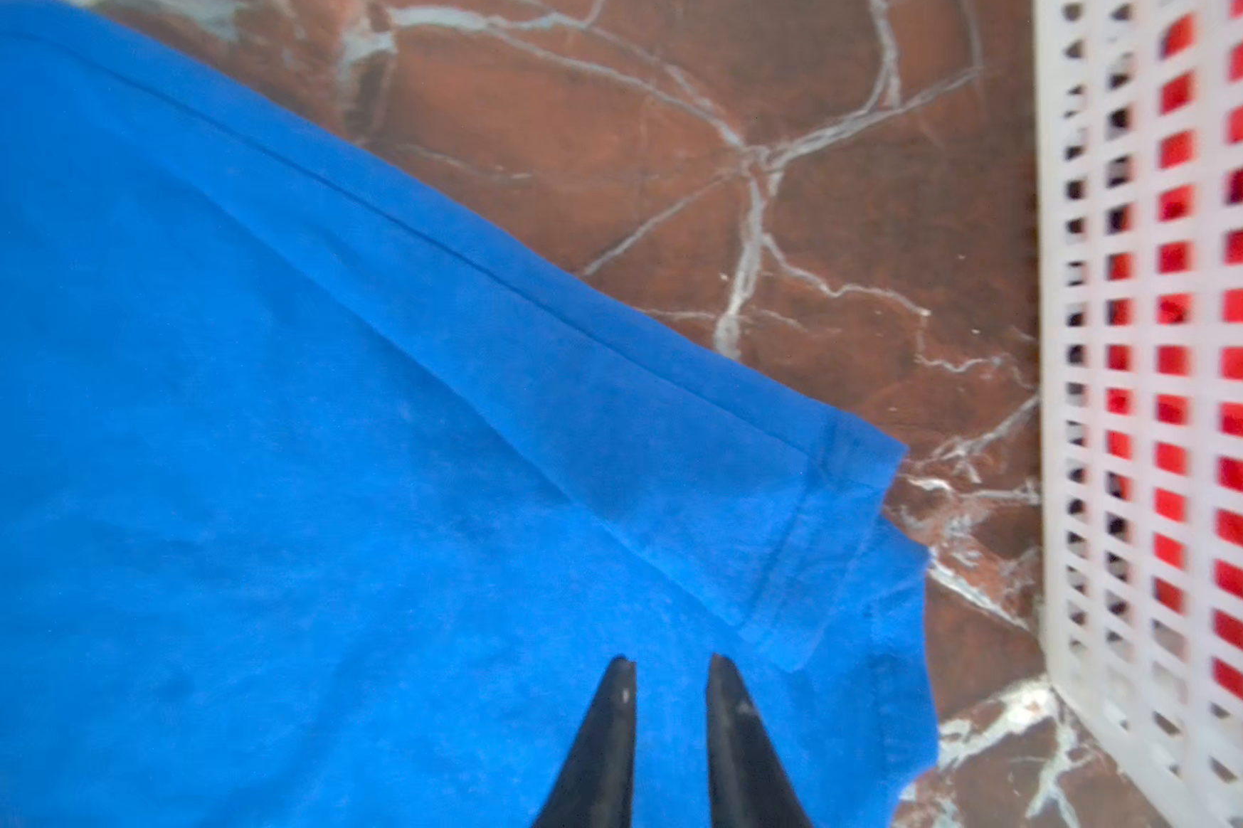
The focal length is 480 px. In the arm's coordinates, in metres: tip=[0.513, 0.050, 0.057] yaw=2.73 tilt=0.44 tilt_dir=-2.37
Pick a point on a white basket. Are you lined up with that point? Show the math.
White basket: pixel (1202, 76)
Spot straight below the gripper: (634, 582)
Gap right in the image: about 0.104 m
Gap up in the image: about 0.110 m
Image right, in the arm's axes = (cos(yaw), sin(yaw)) = (cos(2.73), sin(2.73)) = (-0.916, 0.400)
Image up, in the arm's axes = (-sin(yaw), cos(yaw)) = (-0.400, -0.916)
Move = gap right * image right + gap up * image up = 0.104 * (-0.916, 0.400) + 0.110 * (-0.400, -0.916) = (-0.139, -0.059) m
Target = tip + move = (0.513, 0.050) + (-0.139, -0.059) = (0.374, -0.009) m
Length of the move = sqrt((-0.139)^2 + (-0.059)^2) = 0.151 m
Lined up (within 0.02 m)? 0.151 >= 0.02, so no
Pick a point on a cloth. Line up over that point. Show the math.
Cloth: pixel (377, 479)
Spot straight below the gripper: (634, 582)
Gap right in the image: about -0.066 m
Gap up in the image: about 0.030 m
Image right, in the arm's axes = (cos(yaw), sin(yaw)) = (cos(2.73), sin(2.73)) = (-0.916, 0.400)
Image up, in the arm's axes = (-sin(yaw), cos(yaw)) = (-0.400, -0.916)
Move = gap right * image right + gap up * image up = -0.066 * (-0.916, 0.400) + 0.030 * (-0.400, -0.916) = (0.048, -0.054) m
Target = tip + move = (0.513, 0.050) + (0.048, -0.054) = (0.561, -0.004) m
Length of the move = sqrt(0.048^2 + (-0.054)^2) = 0.072 m
Lined up already (within 0.02 m)? 0.072 >= 0.02, so no
